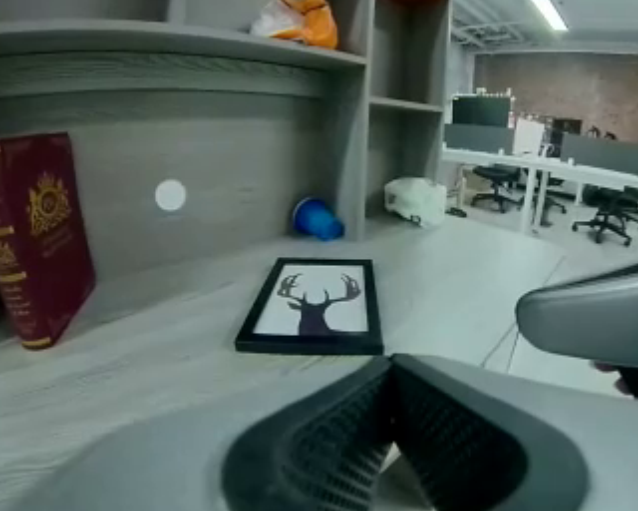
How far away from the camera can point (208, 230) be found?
1.752 feet

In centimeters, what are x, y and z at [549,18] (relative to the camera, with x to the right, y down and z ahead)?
(281.7, -298.3, 237.9)

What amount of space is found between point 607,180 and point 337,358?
98.67 inches

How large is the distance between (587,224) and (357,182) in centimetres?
350.9

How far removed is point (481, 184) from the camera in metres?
3.748

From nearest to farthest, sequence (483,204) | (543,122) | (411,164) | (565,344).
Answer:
(565,344)
(411,164)
(543,122)
(483,204)

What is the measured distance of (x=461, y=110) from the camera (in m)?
2.566

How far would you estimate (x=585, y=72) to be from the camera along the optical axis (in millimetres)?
3201

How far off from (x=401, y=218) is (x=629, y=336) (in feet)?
2.181

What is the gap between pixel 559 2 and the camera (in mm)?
2340

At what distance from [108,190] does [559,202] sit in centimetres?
468.8

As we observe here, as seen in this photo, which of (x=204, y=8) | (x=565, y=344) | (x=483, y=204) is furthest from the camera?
(x=483, y=204)

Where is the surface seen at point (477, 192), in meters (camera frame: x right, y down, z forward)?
(2.202, -0.855, 3.748)

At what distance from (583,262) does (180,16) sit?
113.22 inches

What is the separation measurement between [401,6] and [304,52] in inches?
16.35

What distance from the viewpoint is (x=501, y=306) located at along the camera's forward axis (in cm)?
36.2

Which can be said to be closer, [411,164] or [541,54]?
[411,164]

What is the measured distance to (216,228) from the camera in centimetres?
54.2

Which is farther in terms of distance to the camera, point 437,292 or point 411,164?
point 411,164

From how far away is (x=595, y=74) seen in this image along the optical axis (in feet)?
10.112

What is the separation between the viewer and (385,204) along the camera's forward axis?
2.530ft

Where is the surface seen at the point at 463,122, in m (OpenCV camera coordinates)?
(1.422, -1.324, 2.582)
